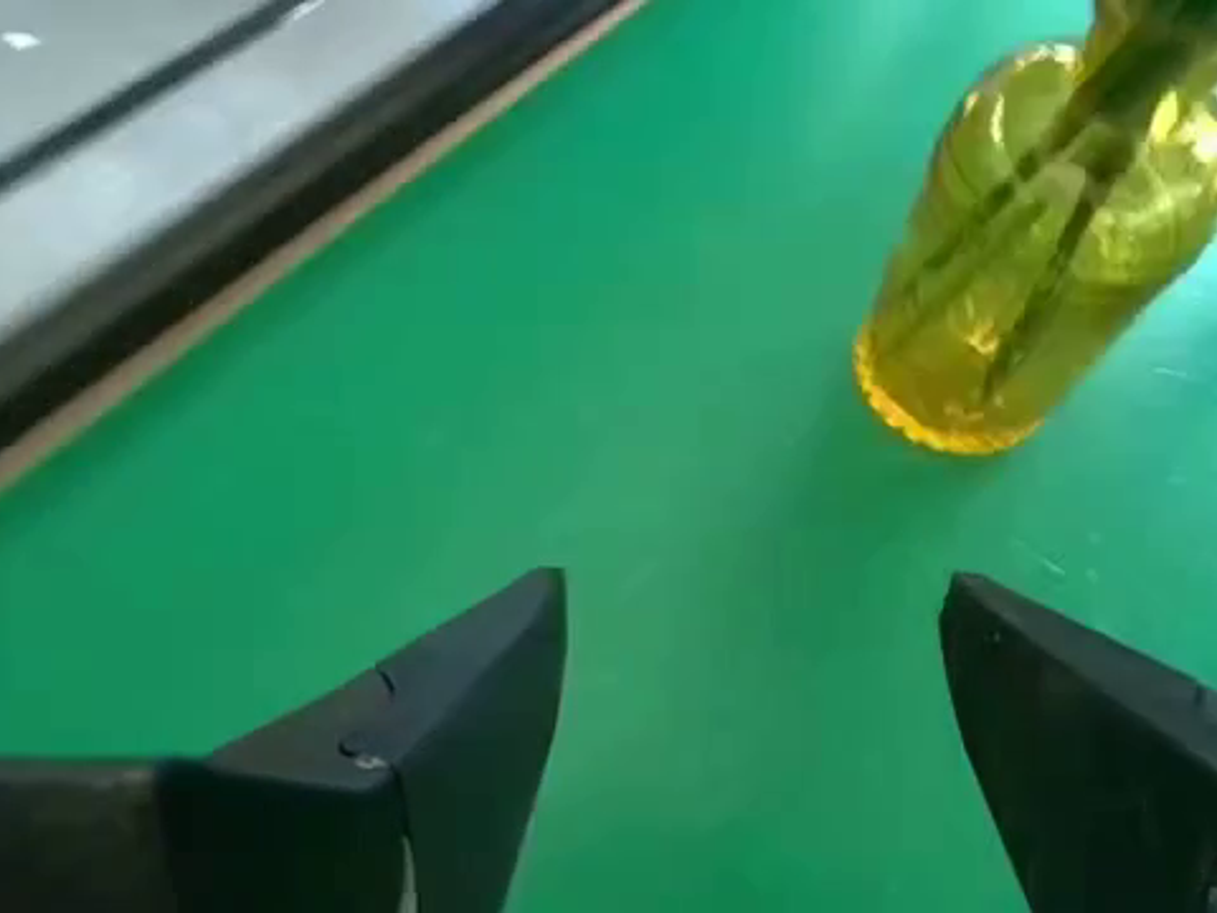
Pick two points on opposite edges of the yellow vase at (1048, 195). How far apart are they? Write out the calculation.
Actual span ≈ 6.0 cm
Endpoints: (942, 138), (1185, 269)
Span in pixels = √((1185 - 942)² + (269 - 138)²) = 276 px
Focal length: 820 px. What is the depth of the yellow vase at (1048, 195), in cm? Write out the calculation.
Distance = focal length × actual span / span in pixels = 820 × 6.0 / 276 = 17.8 cm
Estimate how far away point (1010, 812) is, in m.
0.09
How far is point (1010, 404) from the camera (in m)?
0.22
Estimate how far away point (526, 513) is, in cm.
23.9
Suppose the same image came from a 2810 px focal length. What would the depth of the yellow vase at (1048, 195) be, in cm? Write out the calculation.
Distance = focal length × actual span / span in pixels = 2810 × 6.0 / 276 = 61.1 cm
